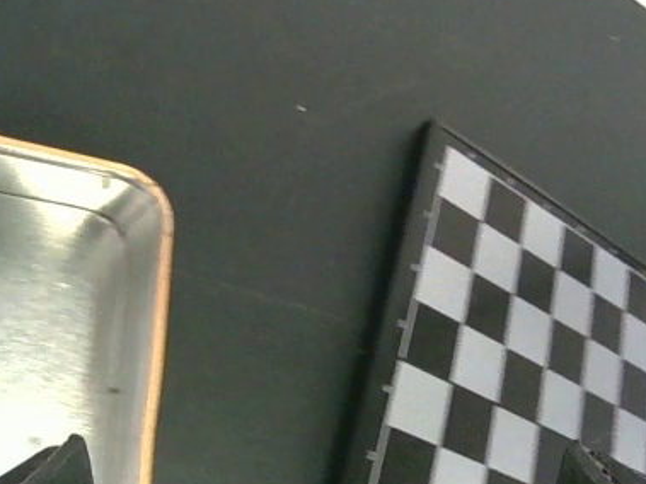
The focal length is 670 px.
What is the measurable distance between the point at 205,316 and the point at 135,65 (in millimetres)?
119

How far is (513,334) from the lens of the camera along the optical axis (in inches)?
14.32

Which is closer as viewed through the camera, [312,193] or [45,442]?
[45,442]

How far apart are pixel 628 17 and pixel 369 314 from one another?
0.39 metres

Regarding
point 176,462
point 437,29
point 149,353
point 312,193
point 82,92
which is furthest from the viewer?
point 437,29

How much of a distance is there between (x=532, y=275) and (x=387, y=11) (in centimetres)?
17.8

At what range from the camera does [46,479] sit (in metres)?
0.08

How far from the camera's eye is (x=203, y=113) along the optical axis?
318 millimetres

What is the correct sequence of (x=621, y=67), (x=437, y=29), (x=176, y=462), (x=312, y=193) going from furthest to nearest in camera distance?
(x=621, y=67) > (x=437, y=29) > (x=312, y=193) > (x=176, y=462)

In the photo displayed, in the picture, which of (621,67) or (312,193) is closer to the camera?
(312,193)

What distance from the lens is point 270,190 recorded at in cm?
32.6

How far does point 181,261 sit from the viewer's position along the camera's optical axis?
29.2 cm

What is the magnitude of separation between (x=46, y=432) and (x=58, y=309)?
4.6cm

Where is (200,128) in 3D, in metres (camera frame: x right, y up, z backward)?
(-0.057, 0.053, -0.314)

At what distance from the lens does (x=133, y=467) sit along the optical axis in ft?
0.70

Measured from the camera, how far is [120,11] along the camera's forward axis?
1.014 feet

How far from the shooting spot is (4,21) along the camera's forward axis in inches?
10.99

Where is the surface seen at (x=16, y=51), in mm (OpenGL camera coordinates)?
(-128, 79, -279)

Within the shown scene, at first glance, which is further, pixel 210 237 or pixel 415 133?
pixel 415 133

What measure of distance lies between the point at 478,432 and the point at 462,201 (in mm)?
123

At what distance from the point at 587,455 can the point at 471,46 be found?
0.39 meters

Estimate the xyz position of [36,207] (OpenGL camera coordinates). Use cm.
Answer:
(-11.3, 1.4, -26.3)

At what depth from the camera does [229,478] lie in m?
0.28
